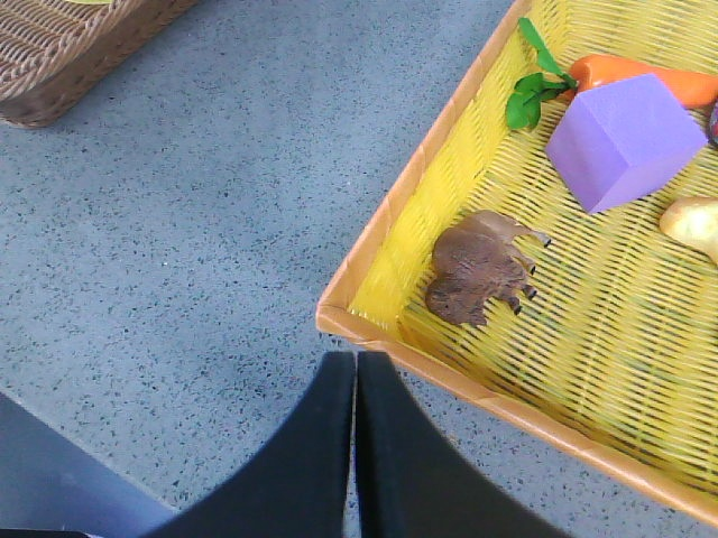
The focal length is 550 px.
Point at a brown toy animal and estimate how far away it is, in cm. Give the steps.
Position in the image: (479, 266)
Edges: (433, 256), (527, 282)
Size in pixels = √((527 − 433)² + (282 − 256)²) = 98 px
Physical size ≈ 5.5 cm
Depth = focal length × physical size ÷ size in pixels = 550 × 5.5 ÷ 98 = 30.9 cm
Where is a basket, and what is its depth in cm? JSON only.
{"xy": [604, 367], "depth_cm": 31.7}
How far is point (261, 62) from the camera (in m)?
0.434
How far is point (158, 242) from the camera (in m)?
0.350
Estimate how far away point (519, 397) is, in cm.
30.4
